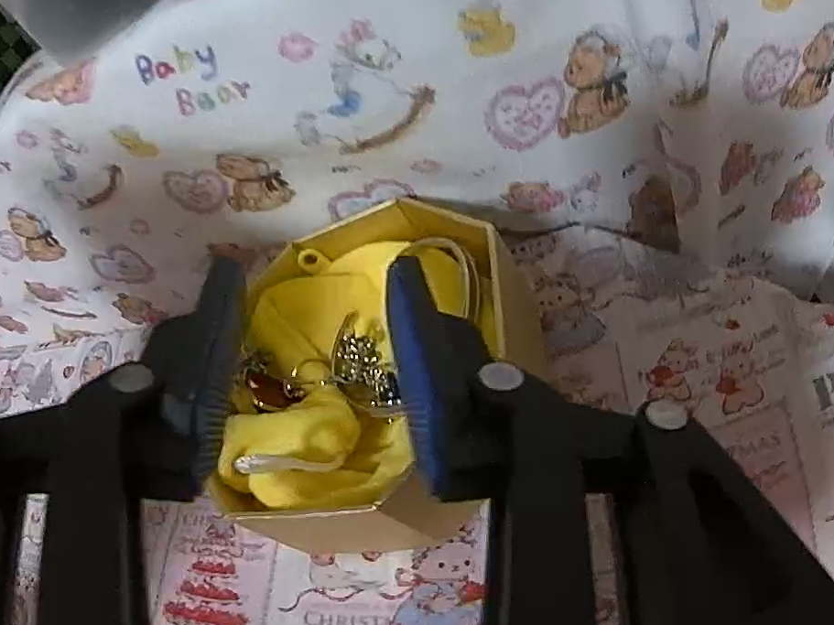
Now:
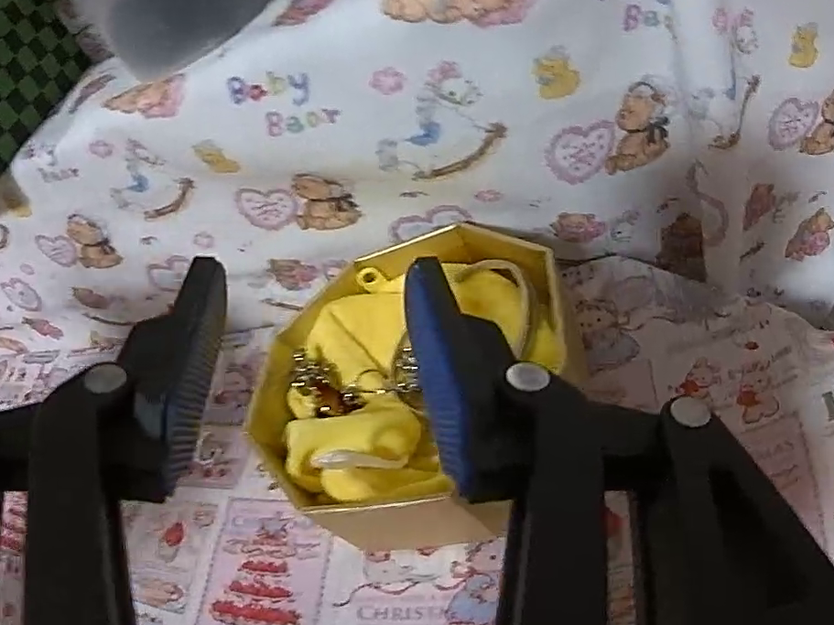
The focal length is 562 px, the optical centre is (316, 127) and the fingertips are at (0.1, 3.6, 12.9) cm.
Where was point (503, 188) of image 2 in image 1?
[441, 158]
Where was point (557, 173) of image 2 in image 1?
[499, 139]
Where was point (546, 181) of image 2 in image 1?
[489, 148]
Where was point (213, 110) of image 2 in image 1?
[124, 92]
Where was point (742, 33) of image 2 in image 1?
out of view
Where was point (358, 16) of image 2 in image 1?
out of view
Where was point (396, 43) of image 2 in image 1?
[302, 5]
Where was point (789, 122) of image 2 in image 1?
[766, 72]
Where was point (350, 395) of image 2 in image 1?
[290, 387]
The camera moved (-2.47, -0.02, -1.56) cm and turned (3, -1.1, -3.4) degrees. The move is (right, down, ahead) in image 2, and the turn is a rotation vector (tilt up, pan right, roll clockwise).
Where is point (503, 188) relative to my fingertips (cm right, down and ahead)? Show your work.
Match in image 1: (441, 158)
Lens distortion: too large to triangulate
Depth ≈ 20.0 cm
Right of the camera ≈ 7.0 cm
Down from the camera ≈ 2.3 cm
From the fingertips = (right, down, depth) - fingertips = (7.0, 2.3, 20.0) - (0.1, 3.6, 12.9) = (6.9, -1.3, 7.1) cm
Between the fingers? no
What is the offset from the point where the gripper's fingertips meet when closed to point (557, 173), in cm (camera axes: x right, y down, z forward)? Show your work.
Match in image 1: (499, 139)
Lens distortion: too large to triangulate
Depth ≈ 19.1 cm
Right of the camera ≈ 8.8 cm
Down from the camera ≈ 1.7 cm
From the fingertips = (right, down, depth) - fingertips = (8.8, 1.7, 19.1) - (0.1, 3.6, 12.9) = (8.7, -1.9, 6.2) cm
Between the fingers? no
